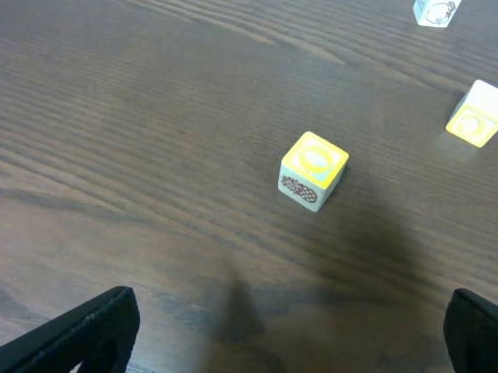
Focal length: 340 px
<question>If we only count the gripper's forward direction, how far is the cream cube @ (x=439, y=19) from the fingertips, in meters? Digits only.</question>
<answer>0.284</answer>
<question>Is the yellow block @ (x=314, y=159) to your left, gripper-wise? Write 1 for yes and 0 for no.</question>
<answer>0</answer>
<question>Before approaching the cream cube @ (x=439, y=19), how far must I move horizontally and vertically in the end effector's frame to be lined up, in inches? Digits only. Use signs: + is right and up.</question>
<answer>[5.6, 3.0]</answer>
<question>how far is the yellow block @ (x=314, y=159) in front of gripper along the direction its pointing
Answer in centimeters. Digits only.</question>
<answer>10.9</answer>
